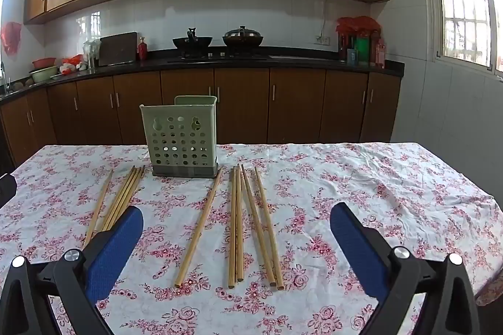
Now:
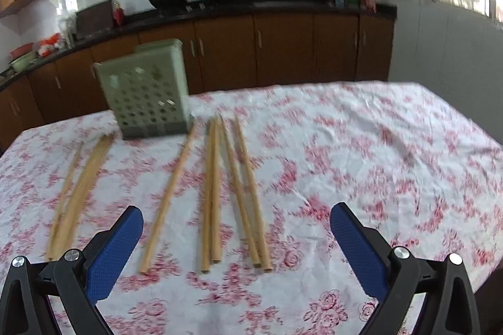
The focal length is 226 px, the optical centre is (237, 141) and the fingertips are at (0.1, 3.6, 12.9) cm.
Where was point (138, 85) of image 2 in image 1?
[177, 131]
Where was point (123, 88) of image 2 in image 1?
[163, 131]
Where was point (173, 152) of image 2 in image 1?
[202, 192]
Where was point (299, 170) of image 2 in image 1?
[307, 216]
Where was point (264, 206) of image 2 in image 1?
[278, 241]
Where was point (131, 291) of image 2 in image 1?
[165, 300]
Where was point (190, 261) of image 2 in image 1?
[218, 279]
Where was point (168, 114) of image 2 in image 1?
[199, 159]
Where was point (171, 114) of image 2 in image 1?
[201, 160]
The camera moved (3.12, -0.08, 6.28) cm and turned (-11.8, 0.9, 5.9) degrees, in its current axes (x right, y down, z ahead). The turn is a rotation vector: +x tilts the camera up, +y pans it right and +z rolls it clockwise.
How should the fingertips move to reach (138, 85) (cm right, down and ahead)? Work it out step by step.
Match in image 1: (177, 131)
Lens distortion: too large to triangulate
Depth ≈ 29.7 cm
Right of the camera ≈ -14.3 cm
Down from the camera ≈ -8.1 cm
Offset = (right, down, depth) − fingertips = (-14.3, -8.1, 29.7) − (0.1, 3.6, 12.9) = (-14.4, -11.7, 16.8) cm
Between the fingers? no
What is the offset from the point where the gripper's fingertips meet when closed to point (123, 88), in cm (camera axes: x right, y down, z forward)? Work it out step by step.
Match in image 1: (163, 131)
Lens distortion: too large to triangulate
Depth ≈ 29.7 cm
Right of the camera ≈ -16.8 cm
Down from the camera ≈ -7.8 cm
Offset = (right, down, depth) − fingertips = (-16.8, -7.8, 29.7) − (0.1, 3.6, 12.9) = (-16.9, -11.4, 16.8) cm
Between the fingers? no
